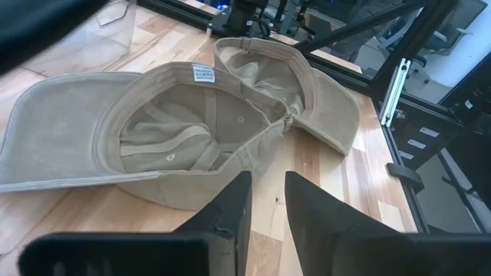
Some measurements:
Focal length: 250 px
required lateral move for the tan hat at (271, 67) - right
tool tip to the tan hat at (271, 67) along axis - 16in
